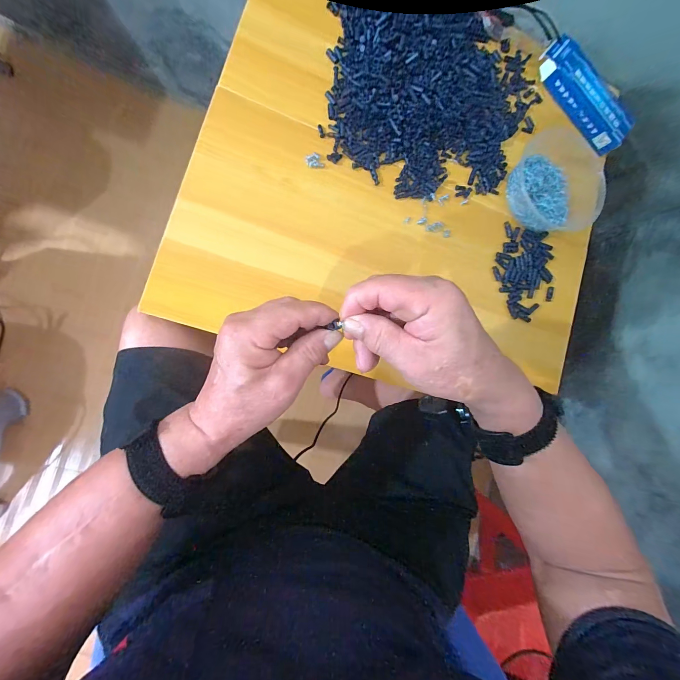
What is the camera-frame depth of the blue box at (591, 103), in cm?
47.1
